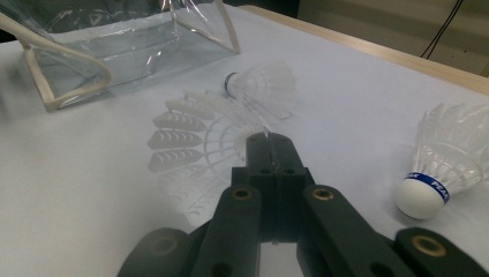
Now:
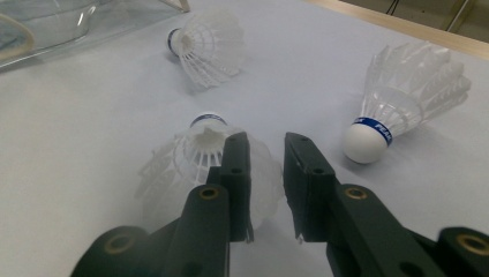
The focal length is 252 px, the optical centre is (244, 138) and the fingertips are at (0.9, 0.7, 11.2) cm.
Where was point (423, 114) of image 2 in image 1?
[483, 175]
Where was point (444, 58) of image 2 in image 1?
out of view
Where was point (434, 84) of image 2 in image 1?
out of view
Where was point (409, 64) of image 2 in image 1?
[467, 124]
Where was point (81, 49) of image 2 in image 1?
[146, 85]
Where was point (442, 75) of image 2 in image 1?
out of view
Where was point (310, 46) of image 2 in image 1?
[357, 93]
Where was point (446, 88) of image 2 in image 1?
out of view
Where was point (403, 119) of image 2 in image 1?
[460, 178]
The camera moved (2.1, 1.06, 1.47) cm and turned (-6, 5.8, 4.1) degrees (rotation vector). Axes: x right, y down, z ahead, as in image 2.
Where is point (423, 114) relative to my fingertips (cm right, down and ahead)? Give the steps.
In image 1: (483, 175)
Lens distortion: small
Corrected for the turn = (483, 175) rotated by (6, -5.8, -4.1) degrees = (438, 132)
Disparity in y = 132 - 114 = 18 px
Pixels from centre = 132 - 138 = -6 px
Depth = (focal length × move down - pixels from centre × move ahead) / disparity = (252 × 1.06 - (-6) × 1.47) / 18 = (267.12 - (-8.82)) / 18 = 275.94 / 18 = 15.3 cm
Right of the camera = (x - centre x) × depth / focal length = (423 - 244) × 15.3 / 252 = 10.9 cm
Down from the camera = (y - centre y) × depth / focal length = (114 - 138) × 15.3 / 252 = -1.5 cm
From the fingertips = (right, down, depth) - fingertips = (10.9, -1.5, 15.3) - (0.9, 0.7, 11.2) = (10.0, -2.2, 4.1) cm
Is that point where the fingertips would close? no
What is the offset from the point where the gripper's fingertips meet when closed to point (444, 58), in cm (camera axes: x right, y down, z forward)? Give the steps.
In image 1: out of view, so can't triangulate
Estimated depth ≈ 14.8 cm
Right of the camera ≈ 11.9 cm
Down from the camera ≈ -4.8 cm
From the fingertips = (right, down, depth) - fingertips = (11.9, -4.8, 14.8) - (0.9, 0.7, 11.2) = (11.0, -5.5, 3.6) cm
Is that point where the fingertips would close? no
